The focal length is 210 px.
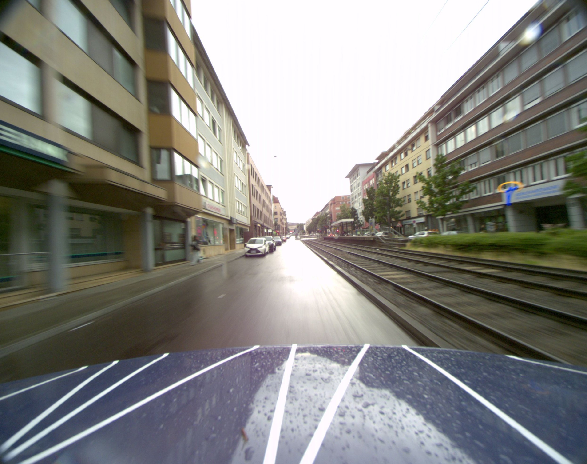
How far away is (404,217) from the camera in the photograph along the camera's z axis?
39739 mm

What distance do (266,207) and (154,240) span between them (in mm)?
42345

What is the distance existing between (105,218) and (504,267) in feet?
51.0

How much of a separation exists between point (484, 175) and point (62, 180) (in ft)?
100.0

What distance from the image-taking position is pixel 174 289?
23.5 feet

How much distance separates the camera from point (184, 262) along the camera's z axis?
12.6 m

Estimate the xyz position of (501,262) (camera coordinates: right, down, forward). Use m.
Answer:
(8.42, 1.24, 8.57)

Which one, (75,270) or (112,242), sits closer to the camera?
(75,270)

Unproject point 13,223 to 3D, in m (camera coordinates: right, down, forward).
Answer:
(-7.44, -0.22, 5.75)

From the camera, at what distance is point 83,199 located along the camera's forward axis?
249 inches

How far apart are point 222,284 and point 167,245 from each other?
546 centimetres

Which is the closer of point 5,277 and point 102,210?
point 5,277

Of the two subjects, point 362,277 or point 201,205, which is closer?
point 362,277

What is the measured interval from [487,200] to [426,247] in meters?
14.3

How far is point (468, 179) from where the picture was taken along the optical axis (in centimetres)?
2230

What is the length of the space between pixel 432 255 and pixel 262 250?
1128 centimetres

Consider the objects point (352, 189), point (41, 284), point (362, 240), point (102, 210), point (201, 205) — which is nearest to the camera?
point (41, 284)

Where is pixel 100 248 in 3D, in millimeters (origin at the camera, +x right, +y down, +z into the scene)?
(-8082, 718, 9015)

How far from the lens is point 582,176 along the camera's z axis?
12589mm

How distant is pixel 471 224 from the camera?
24.2 metres

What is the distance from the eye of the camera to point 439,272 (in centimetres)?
770

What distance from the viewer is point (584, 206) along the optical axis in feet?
49.2

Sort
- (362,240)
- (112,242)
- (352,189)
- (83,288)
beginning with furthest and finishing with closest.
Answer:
1. (352,189)
2. (362,240)
3. (112,242)
4. (83,288)
